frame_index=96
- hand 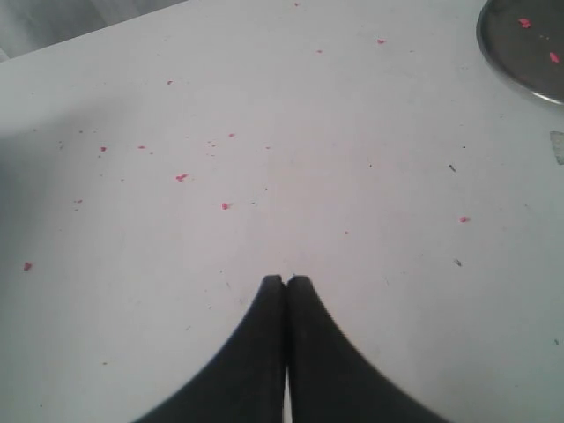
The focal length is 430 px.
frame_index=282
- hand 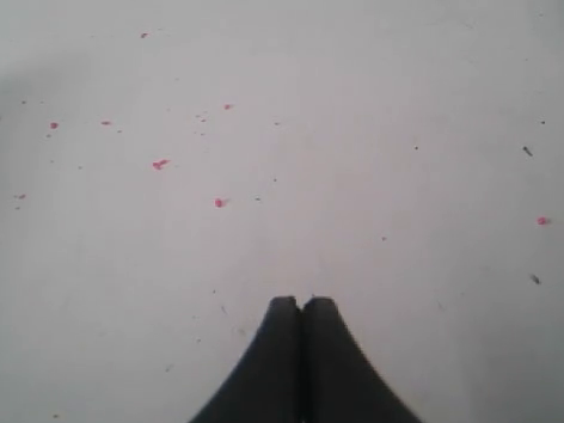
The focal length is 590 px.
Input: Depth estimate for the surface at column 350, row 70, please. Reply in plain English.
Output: It's 38.4 centimetres away.
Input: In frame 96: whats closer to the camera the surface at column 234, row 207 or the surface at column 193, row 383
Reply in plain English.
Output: The closer one is the surface at column 193, row 383.
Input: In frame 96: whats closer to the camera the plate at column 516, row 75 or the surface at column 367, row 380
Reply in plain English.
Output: That's the surface at column 367, row 380.
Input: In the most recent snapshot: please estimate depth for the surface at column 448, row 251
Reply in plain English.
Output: Its depth is about 27.5 centimetres.
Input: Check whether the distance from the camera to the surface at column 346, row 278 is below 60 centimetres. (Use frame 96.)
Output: yep
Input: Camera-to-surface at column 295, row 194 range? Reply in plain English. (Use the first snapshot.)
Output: Roughly 32.6 centimetres.
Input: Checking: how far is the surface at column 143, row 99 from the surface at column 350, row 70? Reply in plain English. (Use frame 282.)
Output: Roughly 15.6 centimetres.
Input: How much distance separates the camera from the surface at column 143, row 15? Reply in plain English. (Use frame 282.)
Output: The depth is 52.2 centimetres.
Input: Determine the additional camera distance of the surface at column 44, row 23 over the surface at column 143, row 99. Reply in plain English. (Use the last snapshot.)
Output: That's about 13.7 centimetres.
